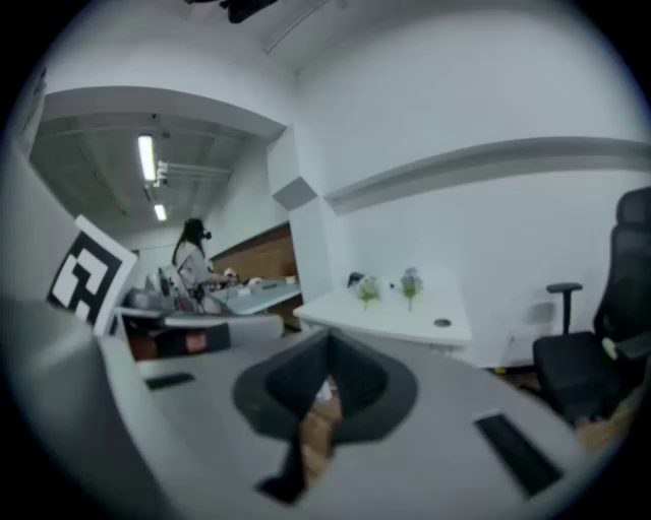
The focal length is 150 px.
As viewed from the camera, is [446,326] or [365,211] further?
[365,211]

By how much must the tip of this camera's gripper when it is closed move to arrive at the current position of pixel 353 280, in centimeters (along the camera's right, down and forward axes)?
(20.0, 13.4, 97.2)

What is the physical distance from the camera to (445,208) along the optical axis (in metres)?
0.765

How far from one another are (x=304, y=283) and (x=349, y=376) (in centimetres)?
132.5

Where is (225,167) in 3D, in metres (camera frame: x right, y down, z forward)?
(-2.241, -1.949, 2.757)

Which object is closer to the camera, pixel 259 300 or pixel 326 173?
pixel 326 173

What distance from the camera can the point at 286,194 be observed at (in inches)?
47.85

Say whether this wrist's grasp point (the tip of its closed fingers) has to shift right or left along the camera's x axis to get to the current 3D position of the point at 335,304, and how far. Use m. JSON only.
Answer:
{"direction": "right", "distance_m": 0.055}

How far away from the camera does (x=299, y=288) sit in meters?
1.467

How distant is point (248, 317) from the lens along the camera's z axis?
0.106m

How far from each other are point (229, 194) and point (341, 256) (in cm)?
284.4

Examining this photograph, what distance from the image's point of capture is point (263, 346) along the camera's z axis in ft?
0.246

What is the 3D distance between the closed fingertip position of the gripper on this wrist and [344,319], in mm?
588

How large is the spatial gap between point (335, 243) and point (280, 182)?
2.244 ft

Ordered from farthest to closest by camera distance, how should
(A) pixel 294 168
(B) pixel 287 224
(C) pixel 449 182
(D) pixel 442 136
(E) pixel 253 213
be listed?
1. (E) pixel 253 213
2. (B) pixel 287 224
3. (A) pixel 294 168
4. (C) pixel 449 182
5. (D) pixel 442 136

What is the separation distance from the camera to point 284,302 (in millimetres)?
2067

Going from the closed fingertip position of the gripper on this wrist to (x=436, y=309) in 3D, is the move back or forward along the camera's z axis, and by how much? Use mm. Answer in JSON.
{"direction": "forward", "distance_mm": 434}

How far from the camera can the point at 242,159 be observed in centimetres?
221.0

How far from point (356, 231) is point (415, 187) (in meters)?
0.527

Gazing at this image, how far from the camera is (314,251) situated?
123.3 cm

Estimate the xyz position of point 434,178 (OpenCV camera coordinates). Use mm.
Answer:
(666, -473, 771)

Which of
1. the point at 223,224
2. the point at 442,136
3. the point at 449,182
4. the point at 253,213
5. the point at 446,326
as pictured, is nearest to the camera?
the point at 446,326

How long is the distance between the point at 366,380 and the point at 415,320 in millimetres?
576

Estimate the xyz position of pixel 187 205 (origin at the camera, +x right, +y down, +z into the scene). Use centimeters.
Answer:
(-442.2, -157.1, 376.6)

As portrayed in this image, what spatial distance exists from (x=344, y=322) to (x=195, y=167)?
3.526 metres

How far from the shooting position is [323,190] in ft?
3.715

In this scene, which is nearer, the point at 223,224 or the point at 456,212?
the point at 456,212
